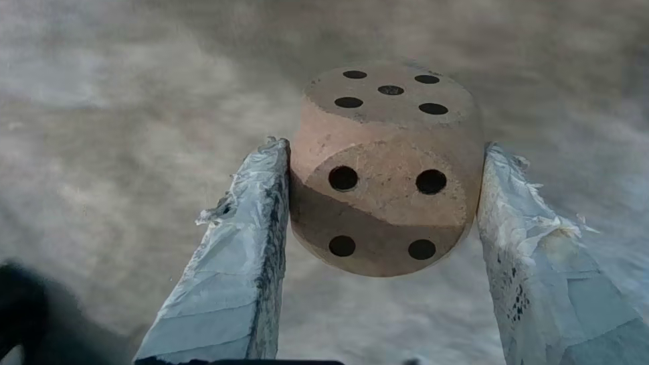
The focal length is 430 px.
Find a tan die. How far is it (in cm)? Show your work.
Position in the image: (387, 165)
Edges: (290, 163), (480, 176)
Apparent span = √((480 - 290)² + (176 - 163)²) = 190 px
True span ≈ 5.7 cm
Distance = focal length · true span / apparent span = 430 · 5.7 / 190 = 12.9 cm
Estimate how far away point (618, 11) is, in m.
0.178
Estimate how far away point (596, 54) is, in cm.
18.8
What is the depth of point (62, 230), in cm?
37.1
